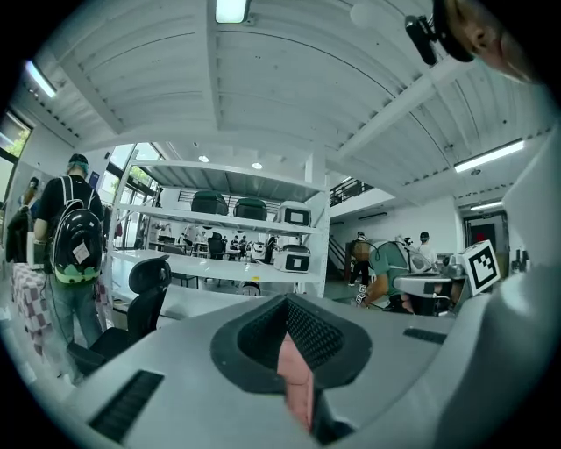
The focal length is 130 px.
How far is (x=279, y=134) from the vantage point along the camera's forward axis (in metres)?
1.750

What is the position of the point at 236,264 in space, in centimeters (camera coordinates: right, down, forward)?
(-48.2, 40.8, 130.5)

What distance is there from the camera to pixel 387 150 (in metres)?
1.638

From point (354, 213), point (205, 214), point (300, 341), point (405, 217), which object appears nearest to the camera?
point (300, 341)

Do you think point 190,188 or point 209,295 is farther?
point 190,188

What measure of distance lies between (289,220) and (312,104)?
56.20 inches

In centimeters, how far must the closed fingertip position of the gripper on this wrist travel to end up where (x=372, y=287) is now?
125.1

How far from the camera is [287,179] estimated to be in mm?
1130

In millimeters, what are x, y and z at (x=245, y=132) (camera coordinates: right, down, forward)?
(-526, -1329, 1636)

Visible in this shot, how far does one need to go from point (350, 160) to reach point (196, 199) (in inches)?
91.99

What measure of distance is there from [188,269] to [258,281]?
0.541m

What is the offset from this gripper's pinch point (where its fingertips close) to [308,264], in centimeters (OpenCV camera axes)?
(23.9, 32.6, 112.9)

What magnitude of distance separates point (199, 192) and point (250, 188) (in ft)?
1.742

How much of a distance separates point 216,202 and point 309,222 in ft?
2.910

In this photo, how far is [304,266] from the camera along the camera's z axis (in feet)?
4.031

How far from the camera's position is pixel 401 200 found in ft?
9.053

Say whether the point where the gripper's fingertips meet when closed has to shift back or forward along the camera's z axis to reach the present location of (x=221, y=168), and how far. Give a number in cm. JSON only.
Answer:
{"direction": "forward", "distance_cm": 88.3}

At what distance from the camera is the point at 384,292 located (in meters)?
0.844

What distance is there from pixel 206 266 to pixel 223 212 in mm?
506

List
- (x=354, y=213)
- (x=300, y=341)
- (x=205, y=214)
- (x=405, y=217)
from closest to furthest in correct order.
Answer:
(x=300, y=341), (x=205, y=214), (x=405, y=217), (x=354, y=213)

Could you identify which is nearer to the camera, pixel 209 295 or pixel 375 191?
pixel 209 295

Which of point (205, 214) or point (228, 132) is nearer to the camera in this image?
point (205, 214)

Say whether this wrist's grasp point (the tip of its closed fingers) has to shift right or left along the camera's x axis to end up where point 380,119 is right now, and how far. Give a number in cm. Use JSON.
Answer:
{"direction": "right", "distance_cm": 114.3}

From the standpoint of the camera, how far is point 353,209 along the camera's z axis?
398.5 cm

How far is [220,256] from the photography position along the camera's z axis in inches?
109.90

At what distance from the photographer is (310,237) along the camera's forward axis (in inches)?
59.36

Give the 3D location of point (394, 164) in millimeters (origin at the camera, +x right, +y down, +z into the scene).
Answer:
(2072, -1135, 1900)
